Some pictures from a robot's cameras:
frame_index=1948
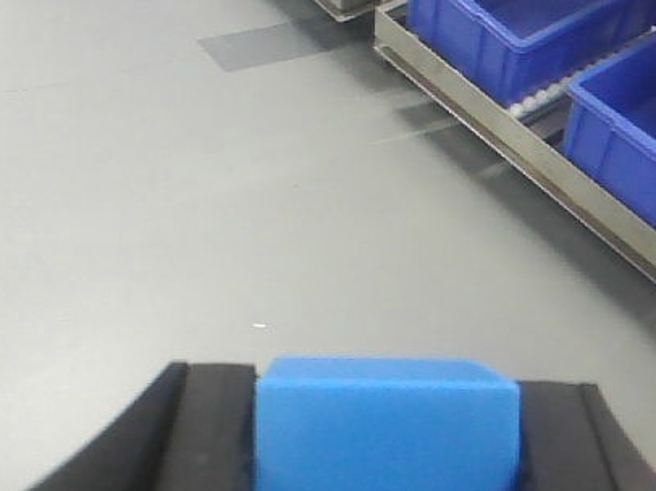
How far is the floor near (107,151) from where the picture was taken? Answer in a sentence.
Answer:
The floor near (107,151) sits about 1.54 metres away.
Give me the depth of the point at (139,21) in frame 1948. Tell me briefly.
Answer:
Close to 1.83 metres.
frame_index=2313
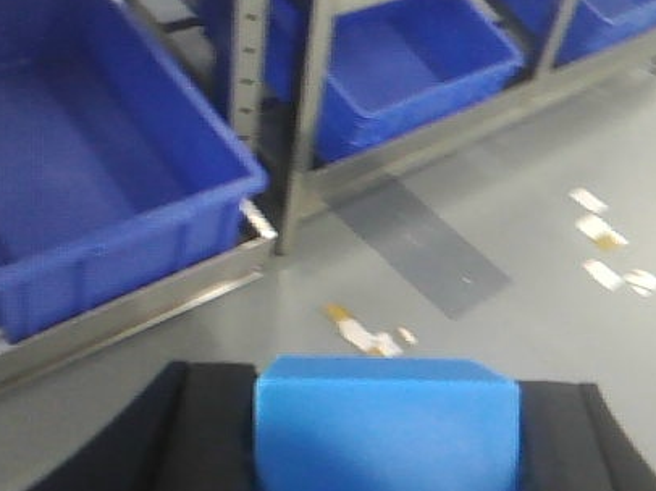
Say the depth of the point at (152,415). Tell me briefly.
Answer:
0.10 metres.
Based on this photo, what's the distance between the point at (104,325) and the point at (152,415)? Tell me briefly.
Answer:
Roughly 1.11 metres.
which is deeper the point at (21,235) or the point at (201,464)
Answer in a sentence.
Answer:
The more distant is the point at (21,235).
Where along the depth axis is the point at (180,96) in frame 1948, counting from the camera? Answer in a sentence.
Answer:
The point at (180,96) in frame 1948 sits about 1.68 metres away.
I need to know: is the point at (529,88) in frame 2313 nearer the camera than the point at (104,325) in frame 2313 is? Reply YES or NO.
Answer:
NO
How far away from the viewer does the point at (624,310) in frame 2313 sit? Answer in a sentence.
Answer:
The point at (624,310) in frame 2313 sits about 1.43 metres away.
